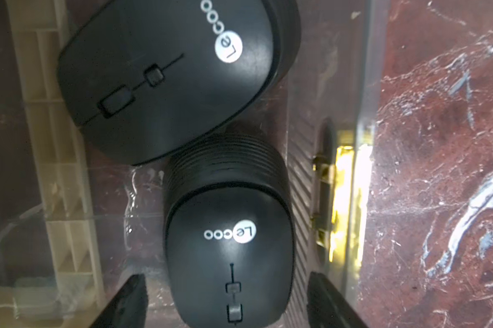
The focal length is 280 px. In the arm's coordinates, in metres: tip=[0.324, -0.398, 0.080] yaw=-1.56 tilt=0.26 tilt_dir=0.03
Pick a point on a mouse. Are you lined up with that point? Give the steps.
Mouse: at (191, 40)
Going straight down, the gripper lands at: (226, 249)
Gap right in the image ≈ -0.011 m
Gap up in the image ≈ 0.076 m
Image right, in the arm's axes = (cos(yaw), sin(yaw)) = (cos(-1.56), sin(-1.56)) = (0.011, -1.000)
Image up, in the arm's axes = (-sin(yaw), cos(yaw)) = (1.000, 0.011)
Move = gap right × image right + gap up × image up = -0.011 × (0.011, -1.000) + 0.076 × (1.000, 0.011) = (0.076, 0.012) m
New position = tip + move = (0.324, -0.398) + (0.076, 0.012) = (0.400, -0.386) m
Length of the move = √(0.076² + 0.012²) = 0.077 m
Lined up (within 0.02 m)? 0.077 ≥ 0.02, so no
